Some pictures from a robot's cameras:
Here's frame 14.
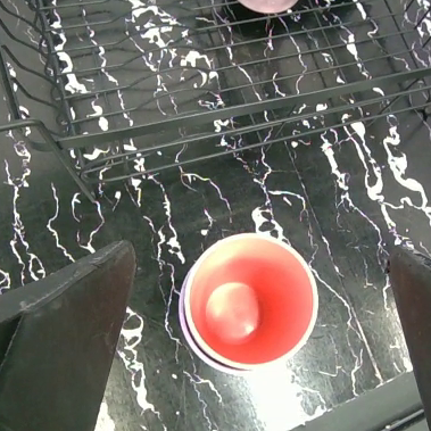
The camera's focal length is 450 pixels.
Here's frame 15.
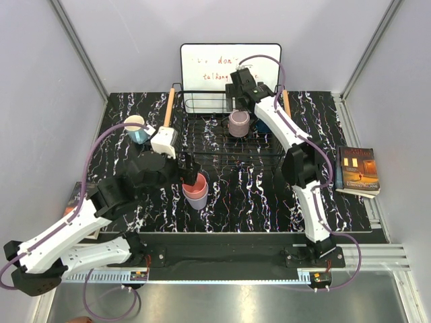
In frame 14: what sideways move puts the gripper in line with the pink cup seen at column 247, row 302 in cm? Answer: Left 1.6cm.
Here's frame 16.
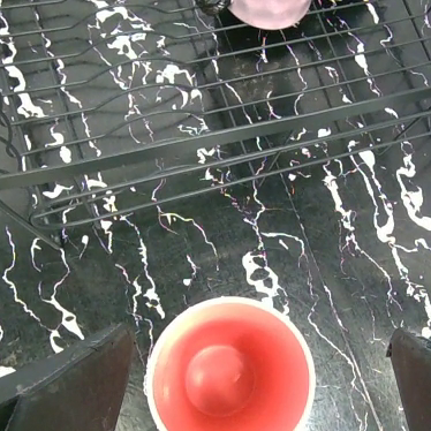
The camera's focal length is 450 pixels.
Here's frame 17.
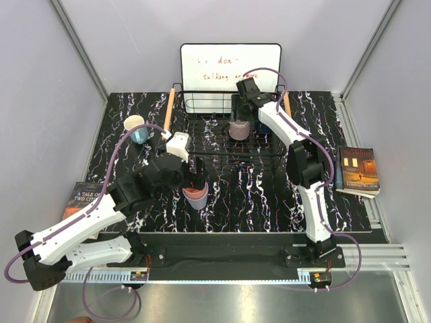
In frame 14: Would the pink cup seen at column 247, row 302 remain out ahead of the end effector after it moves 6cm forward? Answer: Yep.
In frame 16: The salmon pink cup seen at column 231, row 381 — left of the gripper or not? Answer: Yep.
